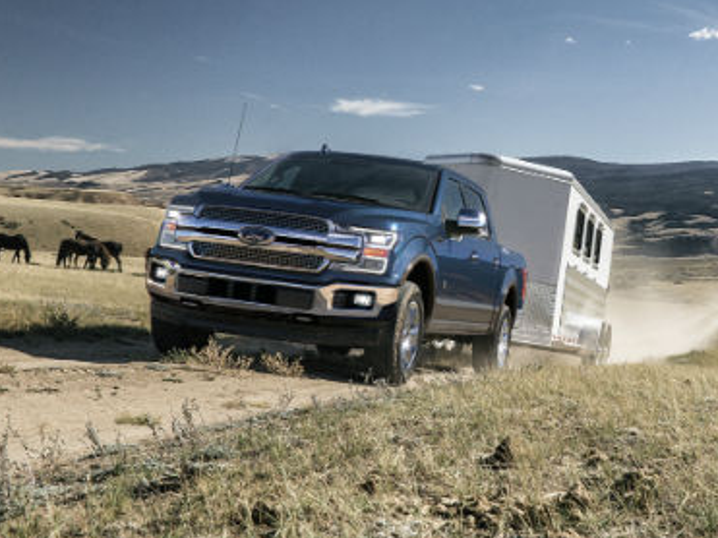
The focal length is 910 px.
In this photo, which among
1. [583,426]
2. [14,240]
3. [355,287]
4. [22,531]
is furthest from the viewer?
[14,240]

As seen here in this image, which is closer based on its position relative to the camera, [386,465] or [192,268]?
[386,465]

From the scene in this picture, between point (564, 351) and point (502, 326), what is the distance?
3863 millimetres

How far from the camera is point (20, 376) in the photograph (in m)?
9.12

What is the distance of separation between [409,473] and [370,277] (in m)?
4.70

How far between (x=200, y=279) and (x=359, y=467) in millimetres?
5138

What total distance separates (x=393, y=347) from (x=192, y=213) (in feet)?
8.48

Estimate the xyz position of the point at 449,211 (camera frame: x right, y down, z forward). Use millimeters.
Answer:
(1125, -706, 11156)

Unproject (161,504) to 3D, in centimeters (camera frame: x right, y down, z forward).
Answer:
(-90, 108, 430)

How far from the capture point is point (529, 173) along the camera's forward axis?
15.1m

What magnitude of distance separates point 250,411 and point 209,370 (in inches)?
91.6

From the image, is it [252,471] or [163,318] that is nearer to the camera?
[252,471]

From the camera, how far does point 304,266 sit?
31.0 ft

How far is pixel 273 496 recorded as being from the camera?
427 cm

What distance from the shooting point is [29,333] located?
41.0 feet

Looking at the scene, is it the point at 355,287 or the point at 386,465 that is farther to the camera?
the point at 355,287

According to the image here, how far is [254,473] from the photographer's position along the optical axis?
4.79 metres

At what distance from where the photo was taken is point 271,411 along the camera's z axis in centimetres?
734

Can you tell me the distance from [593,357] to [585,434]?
37.5 ft

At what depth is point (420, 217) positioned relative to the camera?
1020 centimetres

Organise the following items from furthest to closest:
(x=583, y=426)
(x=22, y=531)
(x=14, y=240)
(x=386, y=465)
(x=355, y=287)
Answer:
(x=14, y=240) > (x=355, y=287) > (x=583, y=426) > (x=386, y=465) > (x=22, y=531)

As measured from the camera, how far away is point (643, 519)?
416 centimetres

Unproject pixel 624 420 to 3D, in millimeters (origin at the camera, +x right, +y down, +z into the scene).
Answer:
(1905, 1094, 6432)
